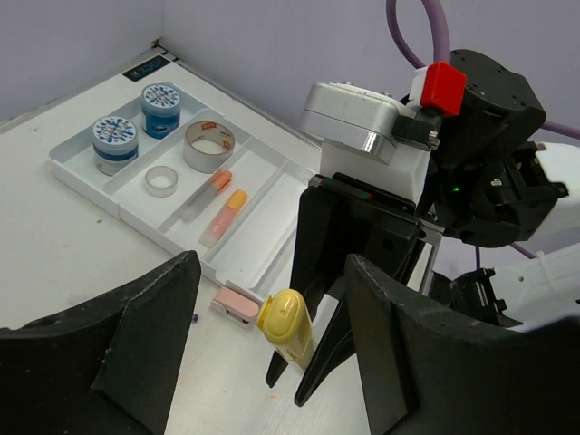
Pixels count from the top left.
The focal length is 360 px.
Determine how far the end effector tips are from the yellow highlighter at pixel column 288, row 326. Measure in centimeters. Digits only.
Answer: 3.2
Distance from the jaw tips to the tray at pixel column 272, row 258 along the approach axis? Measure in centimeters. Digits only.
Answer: 22.8
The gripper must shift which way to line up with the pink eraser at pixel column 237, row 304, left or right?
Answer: left
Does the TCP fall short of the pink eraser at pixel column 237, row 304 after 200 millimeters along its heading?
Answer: no
